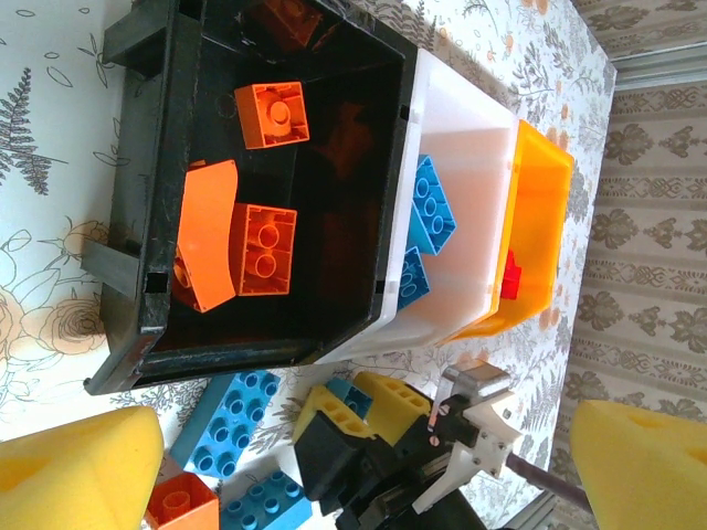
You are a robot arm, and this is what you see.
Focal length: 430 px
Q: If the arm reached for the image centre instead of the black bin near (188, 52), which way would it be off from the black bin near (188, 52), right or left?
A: right
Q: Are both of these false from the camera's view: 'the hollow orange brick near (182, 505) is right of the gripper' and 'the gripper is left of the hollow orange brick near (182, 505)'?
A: yes
